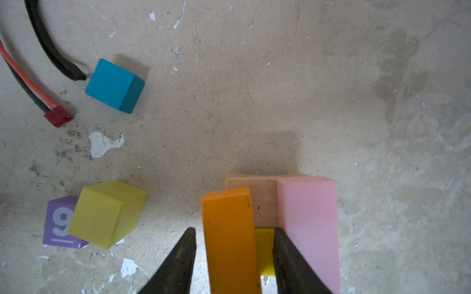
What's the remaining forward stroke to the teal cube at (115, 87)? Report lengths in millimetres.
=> About 70 mm
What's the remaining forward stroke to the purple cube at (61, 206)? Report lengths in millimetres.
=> About 30 mm
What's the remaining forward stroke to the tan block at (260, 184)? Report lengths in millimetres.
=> About 22 mm
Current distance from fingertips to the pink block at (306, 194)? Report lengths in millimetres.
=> About 48 mm
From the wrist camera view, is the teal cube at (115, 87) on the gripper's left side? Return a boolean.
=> True
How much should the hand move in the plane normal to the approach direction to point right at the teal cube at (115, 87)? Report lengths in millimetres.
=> Left by 88 mm, then up by 68 mm
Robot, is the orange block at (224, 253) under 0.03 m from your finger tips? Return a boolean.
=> True
